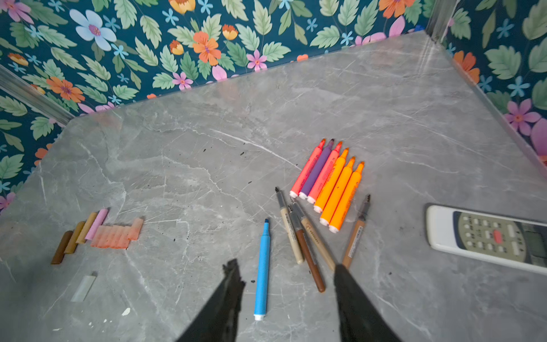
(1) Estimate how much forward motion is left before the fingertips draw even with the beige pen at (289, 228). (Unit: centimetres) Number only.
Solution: 16.6
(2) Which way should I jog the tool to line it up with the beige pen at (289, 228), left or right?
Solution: right
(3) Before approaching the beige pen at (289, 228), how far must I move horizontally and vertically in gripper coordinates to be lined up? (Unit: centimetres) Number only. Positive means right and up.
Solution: 1.0, -12.7
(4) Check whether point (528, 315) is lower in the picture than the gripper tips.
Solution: yes
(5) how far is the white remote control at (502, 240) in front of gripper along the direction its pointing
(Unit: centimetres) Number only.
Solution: 10.6
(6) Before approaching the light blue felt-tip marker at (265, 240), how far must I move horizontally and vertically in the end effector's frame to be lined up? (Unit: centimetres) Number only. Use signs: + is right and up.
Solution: -2.8, -14.0
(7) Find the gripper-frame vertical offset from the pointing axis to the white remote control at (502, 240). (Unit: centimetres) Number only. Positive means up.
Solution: -8.7
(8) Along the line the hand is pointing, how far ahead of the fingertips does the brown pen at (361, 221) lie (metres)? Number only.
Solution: 0.153
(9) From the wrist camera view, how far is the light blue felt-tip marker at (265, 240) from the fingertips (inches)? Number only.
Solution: 8.3
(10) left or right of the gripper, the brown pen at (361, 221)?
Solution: right
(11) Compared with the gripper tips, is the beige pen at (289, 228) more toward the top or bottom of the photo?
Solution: top
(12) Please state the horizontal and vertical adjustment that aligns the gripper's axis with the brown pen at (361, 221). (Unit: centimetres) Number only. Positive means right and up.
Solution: 11.3, -10.1
